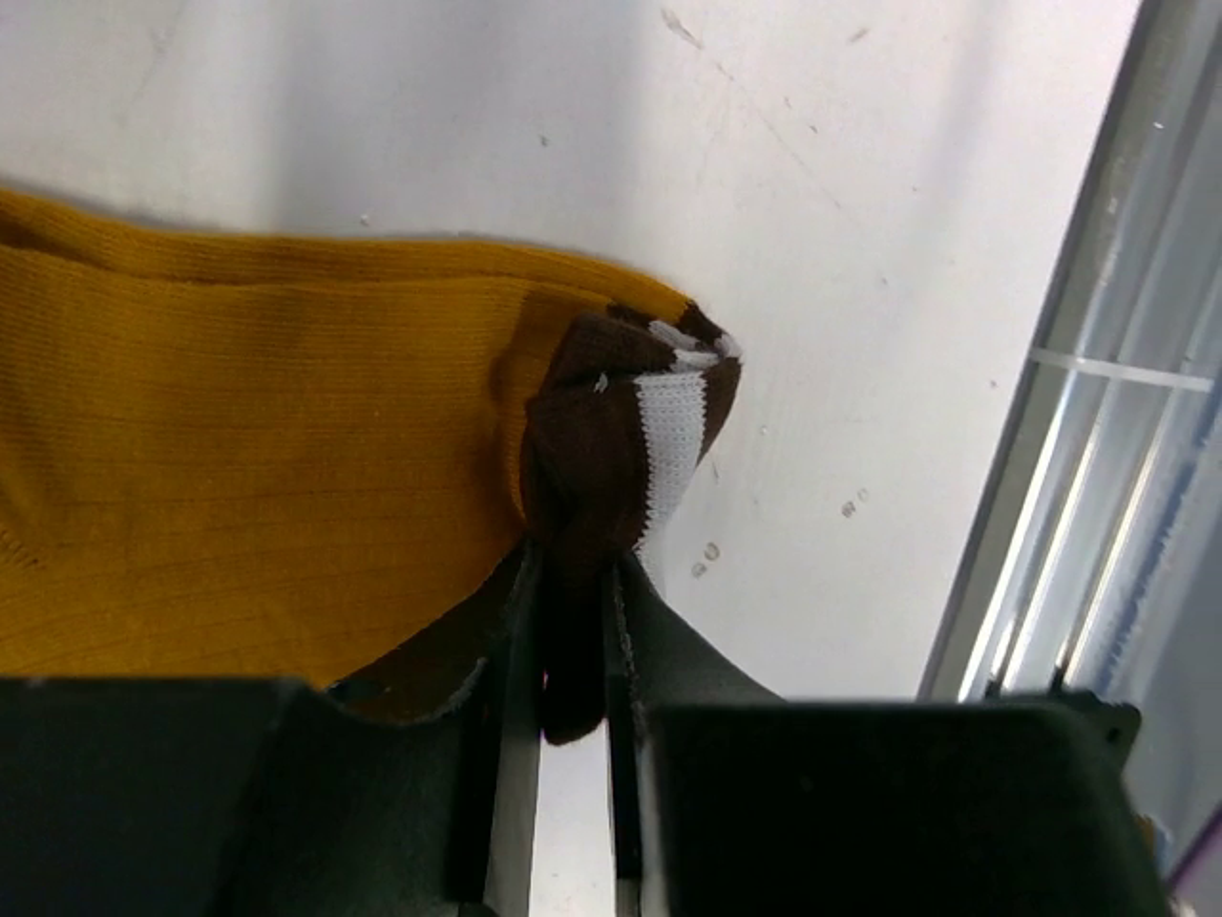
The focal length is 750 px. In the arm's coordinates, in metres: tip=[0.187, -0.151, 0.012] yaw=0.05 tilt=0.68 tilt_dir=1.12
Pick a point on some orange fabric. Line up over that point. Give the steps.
Orange fabric: at (260, 434)
Spot straight below the gripper: (565, 536)
Error right in the image ≈ -0.056 m
Error up in the image ≈ 0.029 m
Image right, in the arm's axes = (cos(yaw), sin(yaw)) = (cos(0.05), sin(0.05)) = (0.999, 0.050)
Image up, in the arm's axes = (-sin(yaw), cos(yaw)) = (-0.050, 0.999)
Move = error right × image right + error up × image up = -0.056 × (0.999, 0.050) + 0.029 × (-0.050, 0.999) = (-0.057, 0.026) m
Target = tip + move = (0.187, -0.151) + (-0.057, 0.026) = (0.130, -0.125) m
Distance to move = √((-0.057)² + 0.026²) = 0.063 m
Lined up already (within 0.02 m)? 0.063 ≥ 0.02, so no
